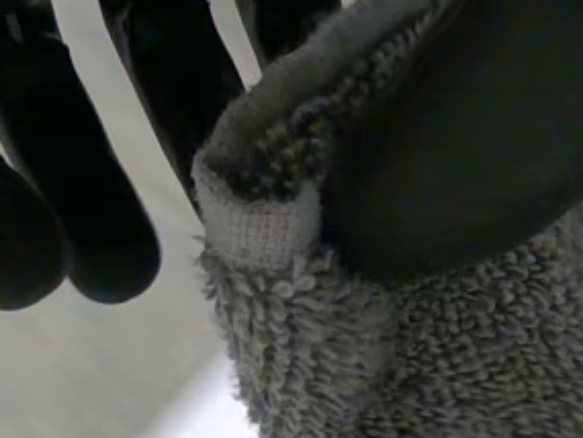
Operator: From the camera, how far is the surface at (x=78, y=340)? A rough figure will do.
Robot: 58 centimetres.
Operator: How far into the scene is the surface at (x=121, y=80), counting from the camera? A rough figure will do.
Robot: 59 centimetres.
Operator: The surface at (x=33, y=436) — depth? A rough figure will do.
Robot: 57 centimetres.
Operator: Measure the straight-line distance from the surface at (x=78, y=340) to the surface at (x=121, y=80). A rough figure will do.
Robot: 19 centimetres.
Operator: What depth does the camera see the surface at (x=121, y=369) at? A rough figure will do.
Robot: 59 centimetres.
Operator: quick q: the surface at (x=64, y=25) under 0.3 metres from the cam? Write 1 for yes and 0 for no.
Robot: 0
